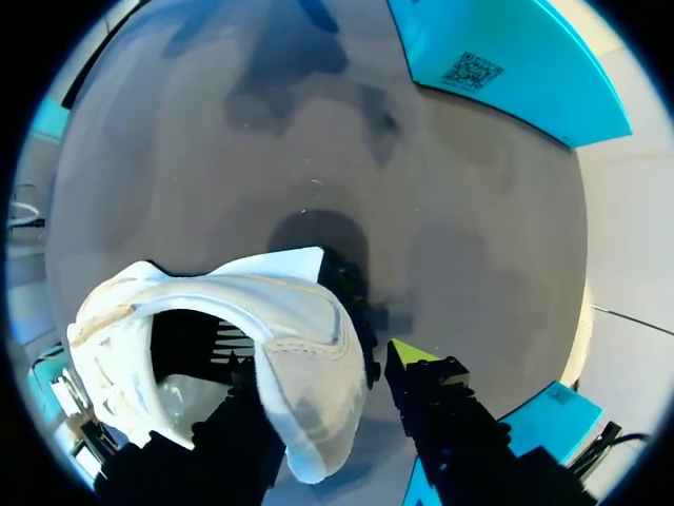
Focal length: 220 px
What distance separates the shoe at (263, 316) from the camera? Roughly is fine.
I'd say 6 centimeters.
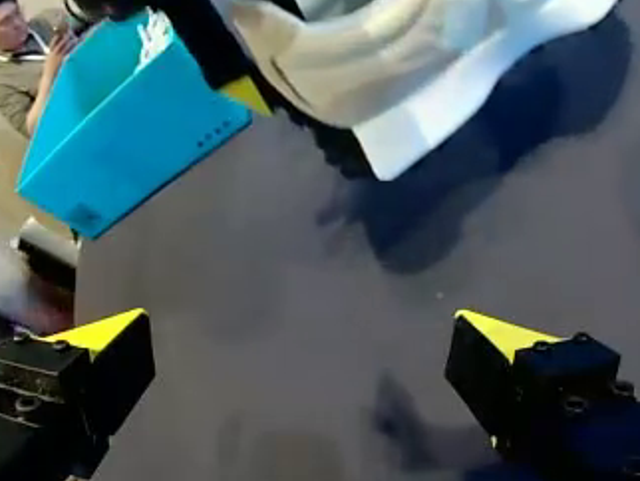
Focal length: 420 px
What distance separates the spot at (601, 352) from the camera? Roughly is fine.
I'd say 7 centimeters.
